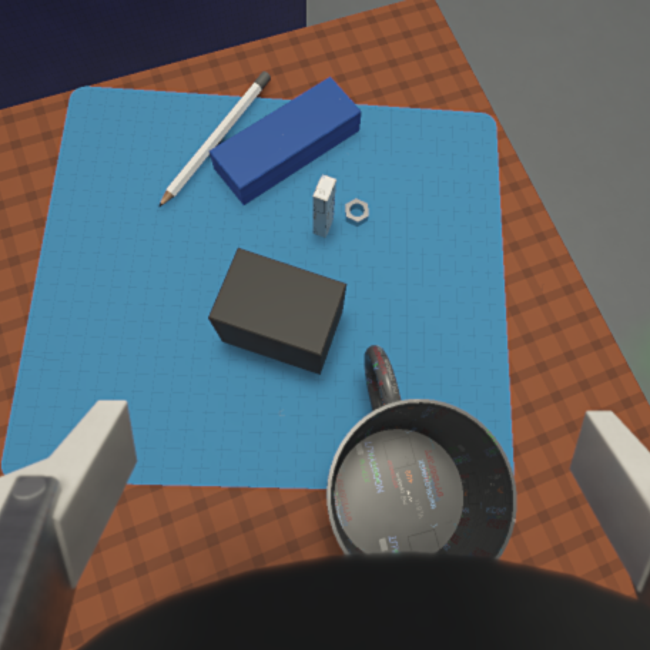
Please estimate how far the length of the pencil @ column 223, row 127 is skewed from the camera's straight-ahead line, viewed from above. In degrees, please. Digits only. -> 29
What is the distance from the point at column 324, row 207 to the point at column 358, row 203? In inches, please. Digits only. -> 2
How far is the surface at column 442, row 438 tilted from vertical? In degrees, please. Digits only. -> 6
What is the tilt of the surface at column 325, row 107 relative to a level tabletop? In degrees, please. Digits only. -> 0
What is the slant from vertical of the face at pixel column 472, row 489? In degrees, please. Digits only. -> 5
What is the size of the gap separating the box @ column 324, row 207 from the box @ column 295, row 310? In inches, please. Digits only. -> 2
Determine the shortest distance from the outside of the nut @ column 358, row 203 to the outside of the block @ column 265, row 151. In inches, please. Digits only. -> 2
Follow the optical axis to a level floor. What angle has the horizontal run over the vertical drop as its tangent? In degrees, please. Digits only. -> 17
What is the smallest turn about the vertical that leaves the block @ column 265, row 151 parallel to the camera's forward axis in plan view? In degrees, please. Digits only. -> 49
